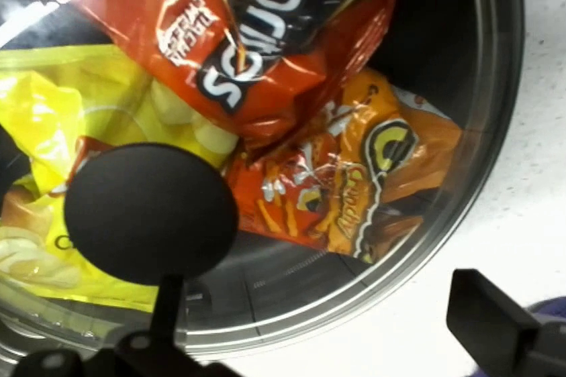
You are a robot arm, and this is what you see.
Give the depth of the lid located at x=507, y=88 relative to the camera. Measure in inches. 7.7 in
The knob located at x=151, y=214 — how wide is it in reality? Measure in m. 0.058 m
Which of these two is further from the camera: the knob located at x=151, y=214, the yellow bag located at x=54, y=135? The yellow bag
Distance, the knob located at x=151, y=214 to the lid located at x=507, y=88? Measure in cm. 15.0 cm
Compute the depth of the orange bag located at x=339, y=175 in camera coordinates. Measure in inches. 8.5 in
